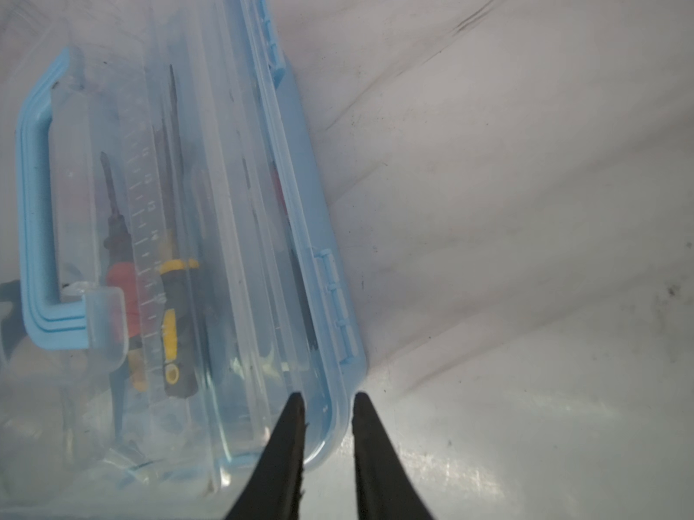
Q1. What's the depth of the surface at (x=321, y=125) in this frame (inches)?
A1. 8.6 in

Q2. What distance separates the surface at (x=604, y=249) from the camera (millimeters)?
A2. 163 mm

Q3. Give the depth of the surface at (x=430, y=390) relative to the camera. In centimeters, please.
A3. 18.5 cm

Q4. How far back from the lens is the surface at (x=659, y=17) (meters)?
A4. 0.162 m

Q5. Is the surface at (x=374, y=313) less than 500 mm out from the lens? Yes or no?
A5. Yes

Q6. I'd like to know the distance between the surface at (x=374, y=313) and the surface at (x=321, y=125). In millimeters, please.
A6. 137 mm

